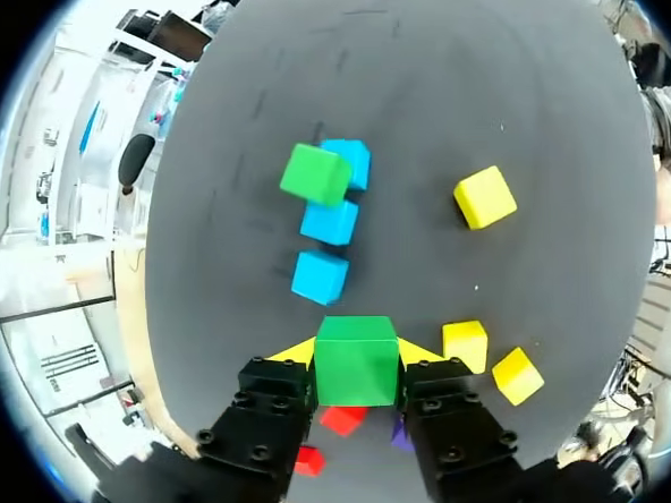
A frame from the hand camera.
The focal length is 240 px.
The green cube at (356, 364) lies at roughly 8.0 centimeters from the camera.
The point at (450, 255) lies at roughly 16.0 centimeters from the camera.
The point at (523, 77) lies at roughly 12.0 centimeters from the camera.
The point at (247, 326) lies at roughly 23.3 centimeters from the camera.
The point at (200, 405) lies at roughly 30.0 centimeters from the camera.
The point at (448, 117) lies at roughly 15.2 centimeters from the camera.
